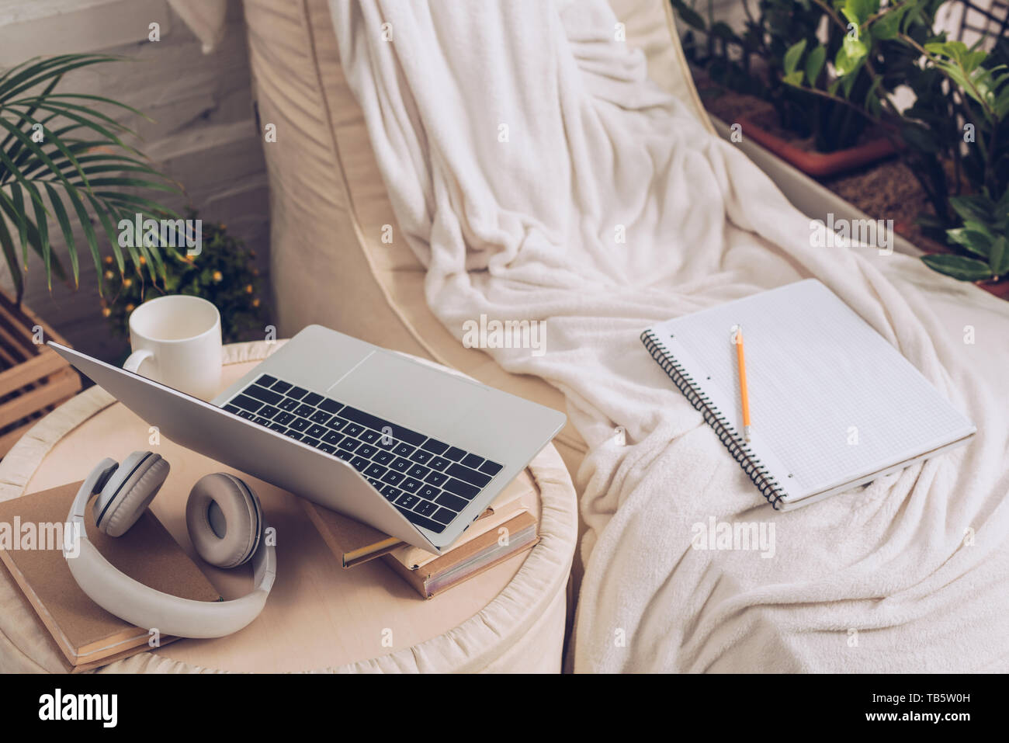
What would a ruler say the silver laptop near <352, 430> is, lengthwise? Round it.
Approximately 37 cm

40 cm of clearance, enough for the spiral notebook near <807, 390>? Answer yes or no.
Yes

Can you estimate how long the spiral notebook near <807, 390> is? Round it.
Approximately 30 cm

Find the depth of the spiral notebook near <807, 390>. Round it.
Approximately 124 cm

